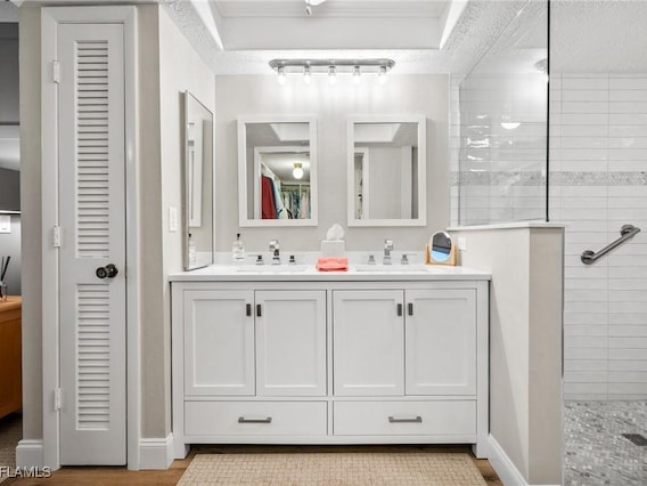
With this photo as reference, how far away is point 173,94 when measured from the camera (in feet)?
7.39

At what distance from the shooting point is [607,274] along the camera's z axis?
2.80 m

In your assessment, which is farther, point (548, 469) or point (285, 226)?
point (285, 226)

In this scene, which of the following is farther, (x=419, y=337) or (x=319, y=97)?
(x=319, y=97)

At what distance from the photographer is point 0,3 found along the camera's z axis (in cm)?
246

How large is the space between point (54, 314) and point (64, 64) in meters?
1.19

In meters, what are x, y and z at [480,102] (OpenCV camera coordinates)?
(0.92, -0.82, 2.46)

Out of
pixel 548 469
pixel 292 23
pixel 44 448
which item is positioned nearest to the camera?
pixel 548 469

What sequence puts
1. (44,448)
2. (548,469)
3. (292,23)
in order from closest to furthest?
(548,469) < (44,448) < (292,23)

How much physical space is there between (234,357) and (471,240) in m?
1.48

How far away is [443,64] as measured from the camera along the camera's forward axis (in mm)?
2699

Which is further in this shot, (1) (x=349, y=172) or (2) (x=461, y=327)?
(1) (x=349, y=172)

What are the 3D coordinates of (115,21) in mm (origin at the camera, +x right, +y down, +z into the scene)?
(-984, -1050, 2051)

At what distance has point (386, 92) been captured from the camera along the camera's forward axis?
9.44 ft

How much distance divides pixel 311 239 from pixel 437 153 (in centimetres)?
104

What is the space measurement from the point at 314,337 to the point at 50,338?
126 cm

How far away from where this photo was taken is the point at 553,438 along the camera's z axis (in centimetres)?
173

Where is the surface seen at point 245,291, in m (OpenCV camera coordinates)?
(-0.40, 0.25, 2.19)

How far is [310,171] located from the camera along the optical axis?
287cm

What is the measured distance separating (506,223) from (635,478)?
130 cm

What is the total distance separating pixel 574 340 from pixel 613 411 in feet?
1.54

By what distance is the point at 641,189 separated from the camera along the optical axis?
2774mm

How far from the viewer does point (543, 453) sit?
5.66 ft
